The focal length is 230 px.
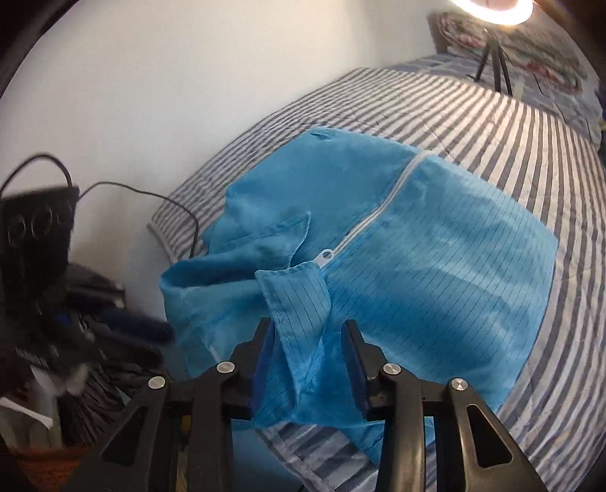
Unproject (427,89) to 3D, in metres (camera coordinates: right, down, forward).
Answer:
(0.249, -0.344, 0.330)

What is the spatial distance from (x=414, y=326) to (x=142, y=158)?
0.50m

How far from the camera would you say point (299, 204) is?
20.0 centimetres

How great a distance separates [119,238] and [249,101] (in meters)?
0.42

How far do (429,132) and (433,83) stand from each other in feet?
0.78

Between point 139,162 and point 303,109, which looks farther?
point 303,109

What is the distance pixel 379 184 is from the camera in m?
0.18

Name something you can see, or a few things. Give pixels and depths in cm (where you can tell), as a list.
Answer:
- tripod [496,66]
- garment [435,265]: 13.0 cm
- white zipper [363,226]: 16.8 cm

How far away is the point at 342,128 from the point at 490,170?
24.2cm

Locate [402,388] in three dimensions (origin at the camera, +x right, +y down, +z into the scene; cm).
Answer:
(3.2, 4.2, 6.2)

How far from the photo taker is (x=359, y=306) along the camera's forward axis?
0.454 feet

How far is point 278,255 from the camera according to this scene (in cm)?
17.2

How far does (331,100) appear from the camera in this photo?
0.42 meters

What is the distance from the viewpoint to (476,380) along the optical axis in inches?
3.52

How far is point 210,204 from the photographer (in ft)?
1.12

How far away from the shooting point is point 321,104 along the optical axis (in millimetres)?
421

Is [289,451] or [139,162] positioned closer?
[289,451]
